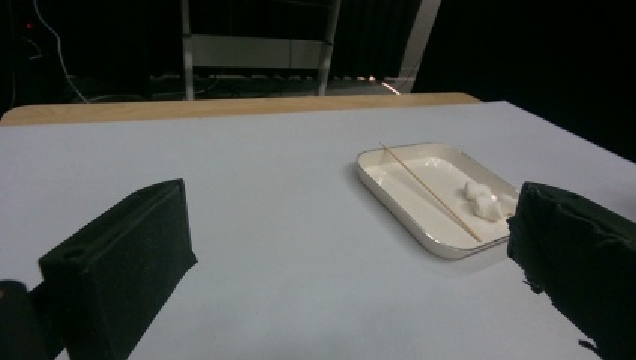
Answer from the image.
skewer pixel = 432,194
